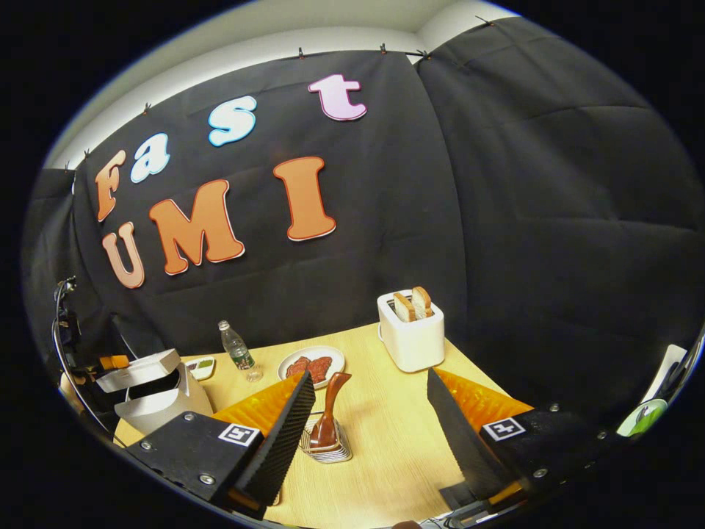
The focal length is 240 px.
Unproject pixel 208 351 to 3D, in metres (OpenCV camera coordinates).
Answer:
(-0.601, 0.399, 0.775)

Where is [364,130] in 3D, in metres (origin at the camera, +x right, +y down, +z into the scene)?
(0.034, -0.521, 0.682)

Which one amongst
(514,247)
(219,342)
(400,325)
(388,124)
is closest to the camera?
(400,325)

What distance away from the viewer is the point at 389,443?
0.291 metres

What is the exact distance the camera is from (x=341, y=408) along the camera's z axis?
41.2 cm

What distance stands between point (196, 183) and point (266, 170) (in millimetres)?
261

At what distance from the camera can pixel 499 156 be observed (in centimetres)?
55.2

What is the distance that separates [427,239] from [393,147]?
39.2 cm

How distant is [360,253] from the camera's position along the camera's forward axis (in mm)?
783

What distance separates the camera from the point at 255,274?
2.417 feet

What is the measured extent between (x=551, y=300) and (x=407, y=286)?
511 mm

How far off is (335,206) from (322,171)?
0.138 meters

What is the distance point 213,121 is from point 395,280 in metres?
0.955

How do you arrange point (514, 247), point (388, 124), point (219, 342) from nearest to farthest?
point (514, 247)
point (388, 124)
point (219, 342)

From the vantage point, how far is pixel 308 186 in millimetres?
703

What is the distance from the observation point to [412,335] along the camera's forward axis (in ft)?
1.474

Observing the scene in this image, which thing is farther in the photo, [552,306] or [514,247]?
[514,247]

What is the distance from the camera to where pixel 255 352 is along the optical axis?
2.398 ft

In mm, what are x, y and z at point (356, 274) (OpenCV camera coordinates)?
(14, 38, 798)

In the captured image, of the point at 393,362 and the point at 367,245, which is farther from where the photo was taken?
the point at 367,245

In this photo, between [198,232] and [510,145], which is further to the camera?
[198,232]

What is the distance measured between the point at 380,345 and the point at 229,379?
1.617 ft

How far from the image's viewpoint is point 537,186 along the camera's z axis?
1.533 feet
